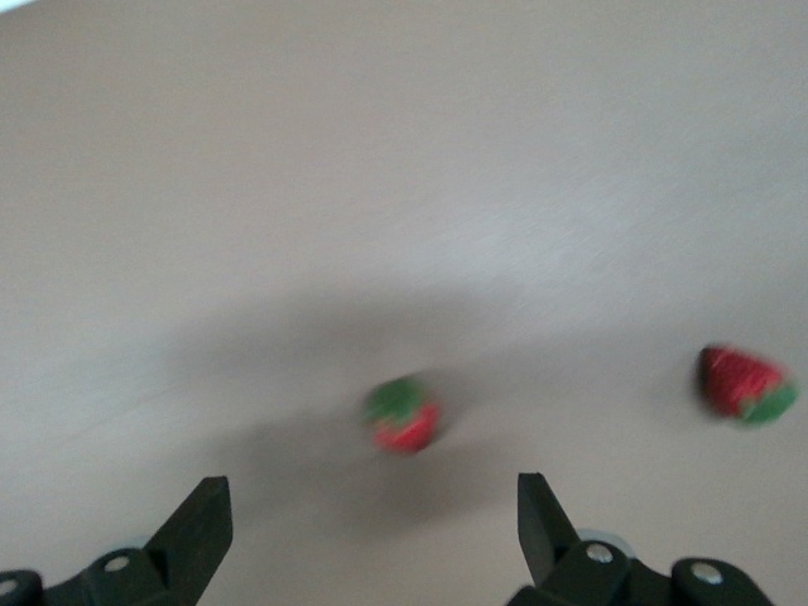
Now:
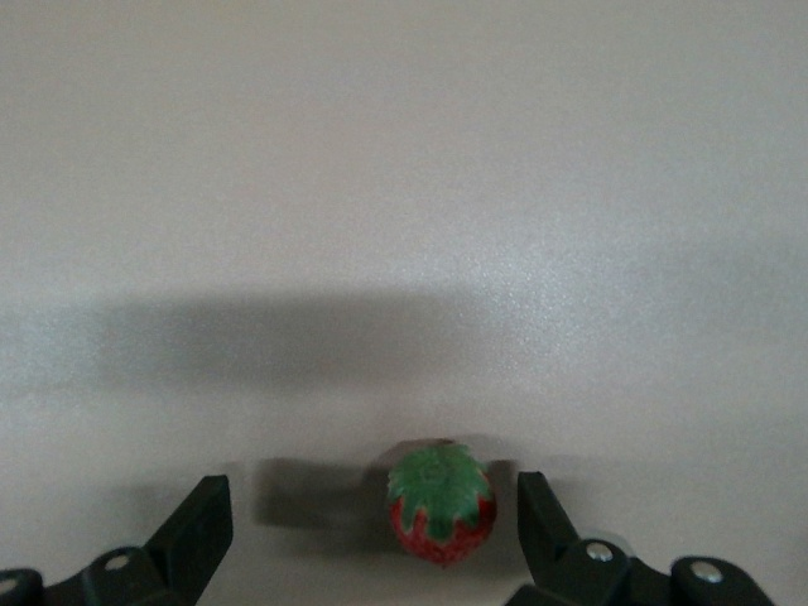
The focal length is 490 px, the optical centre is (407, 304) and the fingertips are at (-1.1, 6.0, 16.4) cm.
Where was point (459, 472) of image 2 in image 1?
[409, 390]
